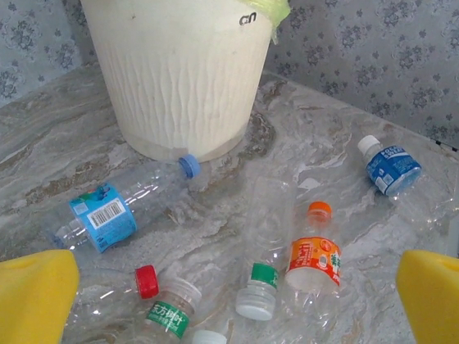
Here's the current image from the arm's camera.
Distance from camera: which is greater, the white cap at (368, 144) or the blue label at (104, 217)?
the white cap
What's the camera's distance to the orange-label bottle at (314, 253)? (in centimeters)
35.0 centimeters
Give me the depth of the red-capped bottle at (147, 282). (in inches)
12.7 inches
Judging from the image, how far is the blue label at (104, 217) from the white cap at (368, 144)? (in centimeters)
39.2 centimeters
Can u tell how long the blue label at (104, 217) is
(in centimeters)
6.6 centimeters
